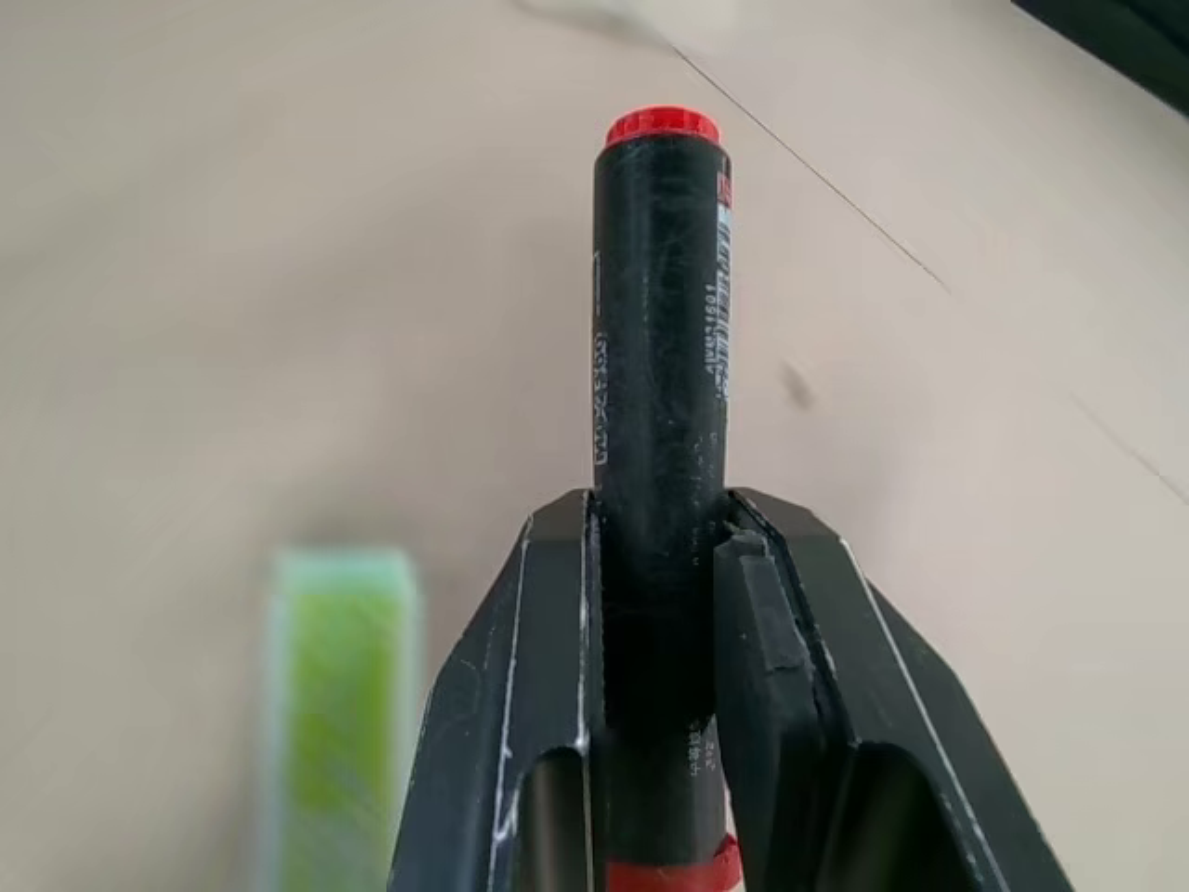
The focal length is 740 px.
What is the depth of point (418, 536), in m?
0.14
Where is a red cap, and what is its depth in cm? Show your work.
Position in the image: (658, 119)
Opposite edges: (611, 126), (715, 124)
Apparent size = √((715 - 611)² + (126 - 124)²) = 104 px
Real size ≈ 1.3 cm
Depth = focal length × real size / apparent size = 740 × 1.3 / 104 = 9.2 cm
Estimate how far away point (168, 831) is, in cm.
11.3
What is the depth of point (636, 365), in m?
0.09
